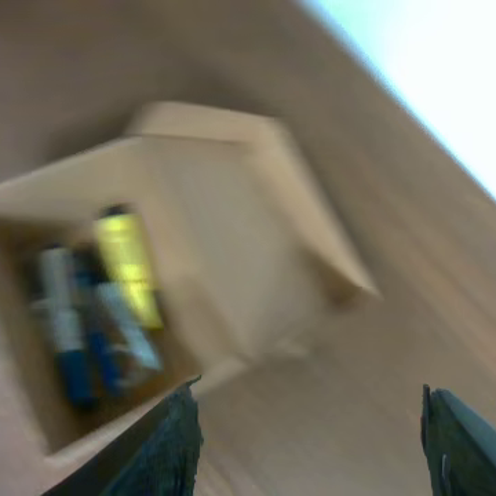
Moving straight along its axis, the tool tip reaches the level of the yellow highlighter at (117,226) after 303 mm.
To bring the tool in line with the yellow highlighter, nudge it left.
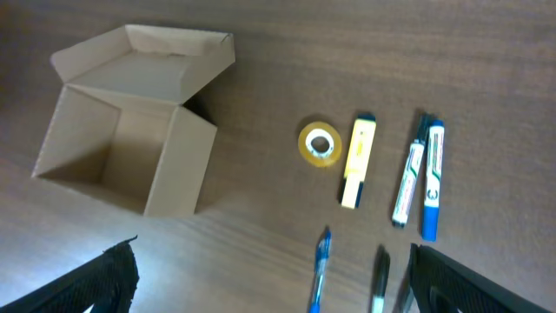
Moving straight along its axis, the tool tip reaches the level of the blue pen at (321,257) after 193 mm.
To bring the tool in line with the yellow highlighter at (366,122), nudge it right.
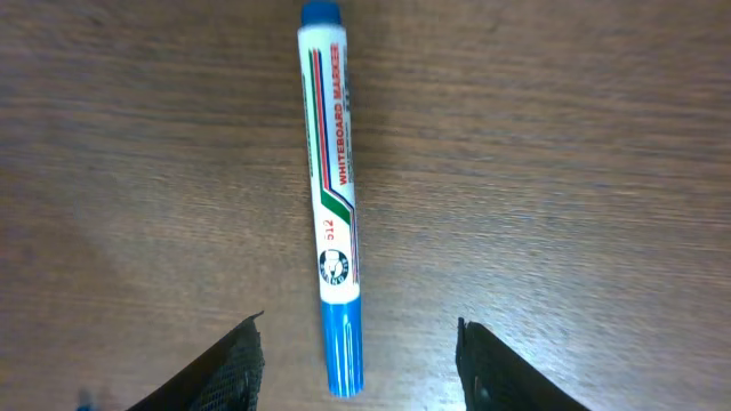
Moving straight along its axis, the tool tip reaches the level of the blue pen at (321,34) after 56 mm.
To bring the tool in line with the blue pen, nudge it left.
